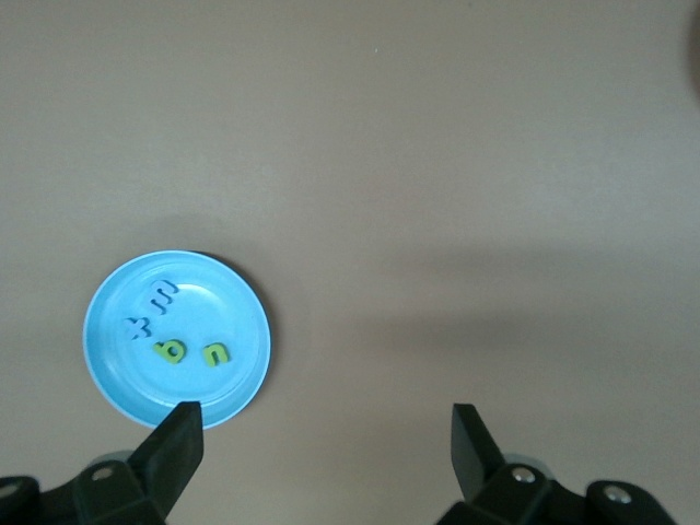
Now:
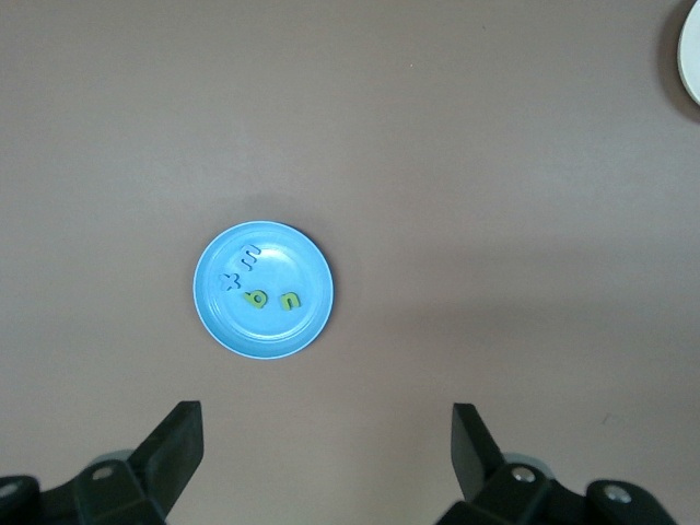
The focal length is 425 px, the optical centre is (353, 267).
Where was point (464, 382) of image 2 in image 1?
[442, 458]
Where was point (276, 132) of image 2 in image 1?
[198, 134]
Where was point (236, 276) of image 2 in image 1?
[145, 321]
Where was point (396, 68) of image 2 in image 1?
[356, 54]
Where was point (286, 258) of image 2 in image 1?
[210, 298]
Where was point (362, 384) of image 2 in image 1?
[311, 461]
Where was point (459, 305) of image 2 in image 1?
[437, 361]
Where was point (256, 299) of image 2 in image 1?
[171, 351]
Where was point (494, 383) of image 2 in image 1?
hidden
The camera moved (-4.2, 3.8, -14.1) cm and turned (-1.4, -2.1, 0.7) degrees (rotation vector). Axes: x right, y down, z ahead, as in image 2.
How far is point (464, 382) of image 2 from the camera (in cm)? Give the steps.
Same point in image 1: (442, 458)
Lens distortion: small
Without the rotation = (442, 458) rotated by (1.4, 2.1, -0.7) degrees = (460, 446)
Parallax in y = 446 - 382 = 64 px
Pixels from centre = 446 - 267 = 179 px
Depth = (focal length × move down - pixels from centre × move ahead) / parallax = (425 × 3.8 - 179 × (-14.1)) / 64 = (1615 - (-2523.9)) / 64 = 4138.9 / 64 = 64.7 cm
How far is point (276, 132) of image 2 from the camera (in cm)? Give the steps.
Same point in image 1: (198, 134)
Lens distortion: small
Without the rotation = (198, 134) rotated by (1.4, 2.1, -0.7) degrees = (213, 126)
Parallax in x = 213 - 276 = -63 px
Pixels from centre = 213 - 353 = -140 px
Depth = (focal length × move right - pixels from centre × move ahead) / parallax = (425 × (-4.2) - (-140) × (-14.1)) / (-63) = (-1785 - 1974) / (-63) = -3759 / (-63) = 59.7 cm
